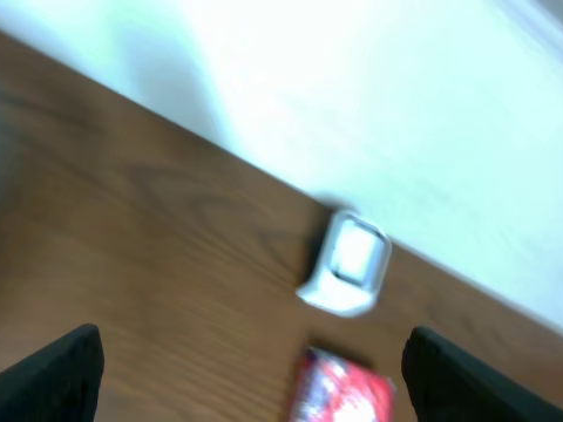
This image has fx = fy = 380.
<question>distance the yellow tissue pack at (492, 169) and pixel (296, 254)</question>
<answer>I can't tell, because I don't see any yellow tissue pack.</answer>
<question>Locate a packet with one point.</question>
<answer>(344, 393)</answer>
